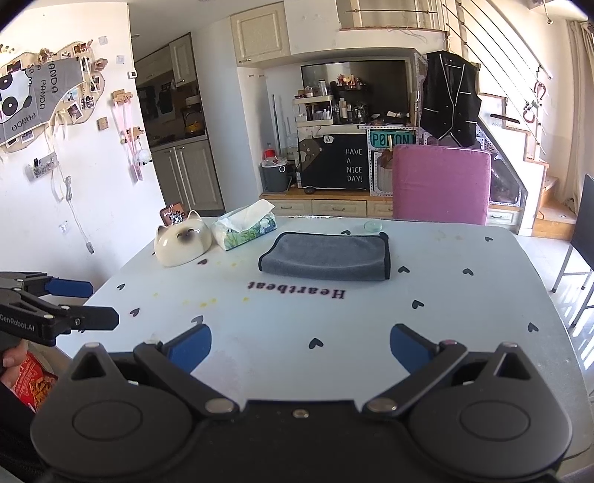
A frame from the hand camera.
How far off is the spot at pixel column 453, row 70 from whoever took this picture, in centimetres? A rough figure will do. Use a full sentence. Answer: The spot at pixel column 453, row 70 sits 140 cm from the camera.
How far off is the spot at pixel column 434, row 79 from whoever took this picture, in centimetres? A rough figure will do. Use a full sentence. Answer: The spot at pixel column 434, row 79 sits 150 cm from the camera.
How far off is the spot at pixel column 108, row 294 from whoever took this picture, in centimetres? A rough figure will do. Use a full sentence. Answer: The spot at pixel column 108, row 294 sits 64 cm from the camera.
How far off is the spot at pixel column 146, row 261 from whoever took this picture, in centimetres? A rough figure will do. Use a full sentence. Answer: The spot at pixel column 146, row 261 sits 78 cm from the camera.
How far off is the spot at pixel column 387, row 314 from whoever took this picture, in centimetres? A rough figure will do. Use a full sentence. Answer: The spot at pixel column 387, row 314 sits 50 cm from the camera.
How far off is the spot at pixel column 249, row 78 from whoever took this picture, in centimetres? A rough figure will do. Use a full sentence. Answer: The spot at pixel column 249, row 78 sits 206 cm from the camera.
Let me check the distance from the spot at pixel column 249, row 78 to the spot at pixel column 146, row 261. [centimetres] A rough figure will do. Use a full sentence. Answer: Between the spot at pixel column 249, row 78 and the spot at pixel column 146, row 261, the distance is 206 cm.
